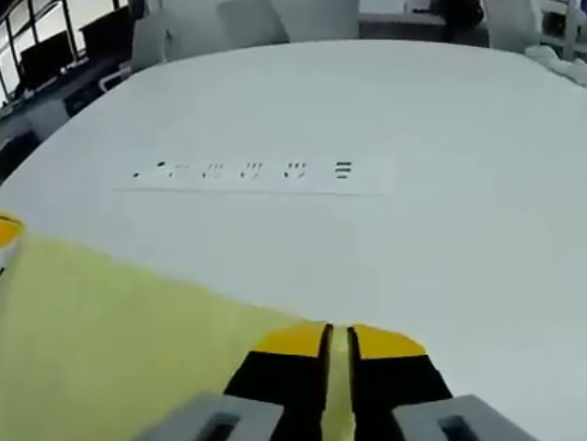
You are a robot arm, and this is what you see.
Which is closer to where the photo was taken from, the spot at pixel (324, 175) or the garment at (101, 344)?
The garment at (101, 344).
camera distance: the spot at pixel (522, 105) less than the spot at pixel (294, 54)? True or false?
True.
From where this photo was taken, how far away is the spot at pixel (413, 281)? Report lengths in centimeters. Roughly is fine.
16 cm.
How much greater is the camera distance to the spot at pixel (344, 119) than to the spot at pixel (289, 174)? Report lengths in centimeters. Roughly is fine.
6 cm.
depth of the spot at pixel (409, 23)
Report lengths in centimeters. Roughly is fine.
143 cm.
